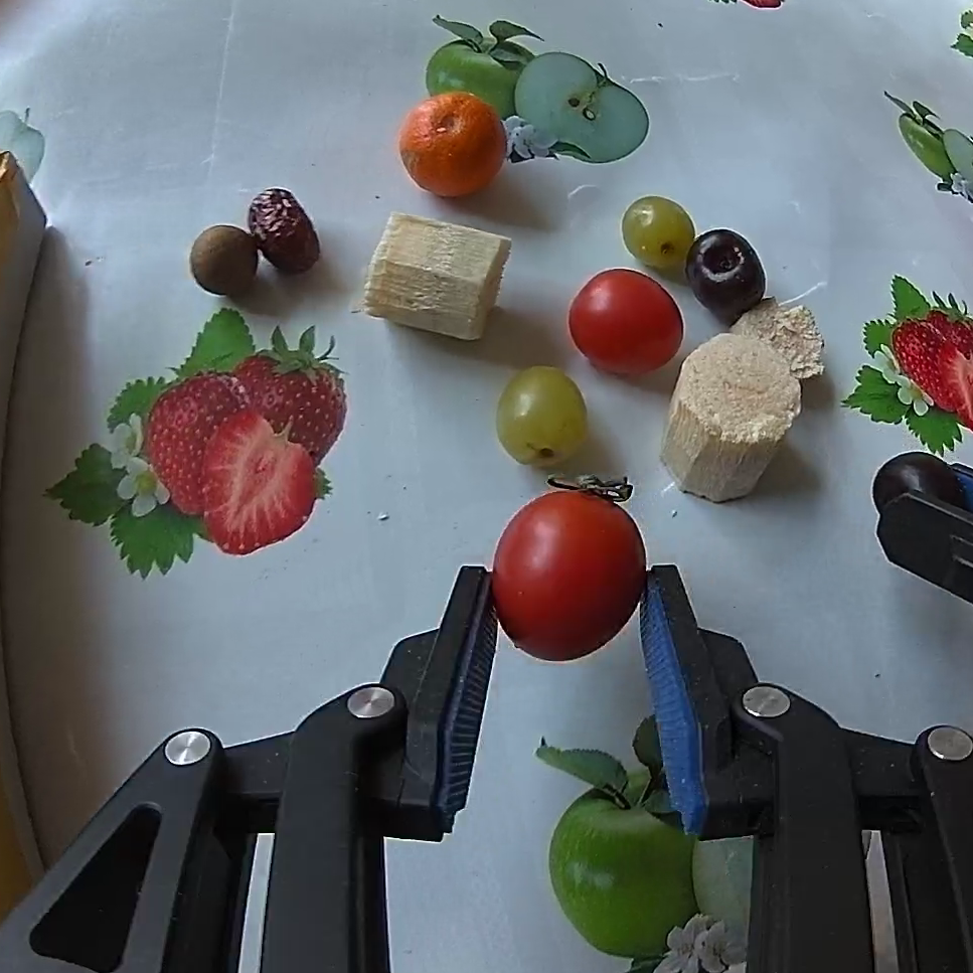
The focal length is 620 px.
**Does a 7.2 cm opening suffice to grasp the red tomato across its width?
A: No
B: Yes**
B

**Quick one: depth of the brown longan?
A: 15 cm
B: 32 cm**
A

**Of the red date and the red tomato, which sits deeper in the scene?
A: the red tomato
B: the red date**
B

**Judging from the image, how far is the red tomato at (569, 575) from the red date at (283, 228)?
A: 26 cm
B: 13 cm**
B

